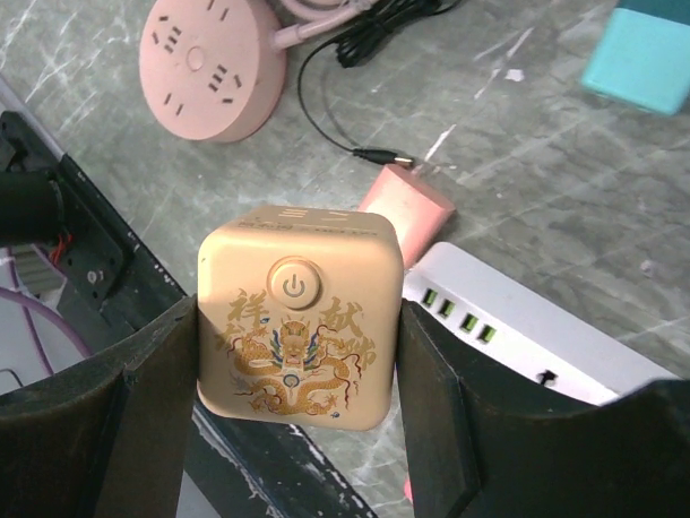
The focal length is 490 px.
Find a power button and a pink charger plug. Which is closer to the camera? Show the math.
Power button: at (295, 284), depth ≈ 12.9 cm
Pink charger plug: at (403, 199), depth ≈ 25.4 cm
Comparison: 12.9 < 25.4
Closer: power button
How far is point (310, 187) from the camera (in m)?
0.313
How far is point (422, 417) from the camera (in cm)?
10.1
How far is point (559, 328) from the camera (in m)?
0.223
